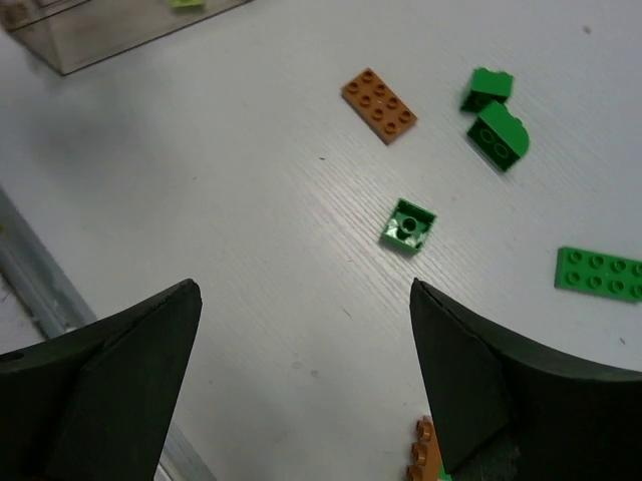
The camera is separated from the small green brick @ [408, 225] by 30.8 cm.
The point at [65, 186] is at a depth of 34.0 cm.
Of the two, the point at [127, 450] and the point at [427, 166], the one nearest the camera is the point at [127, 450].
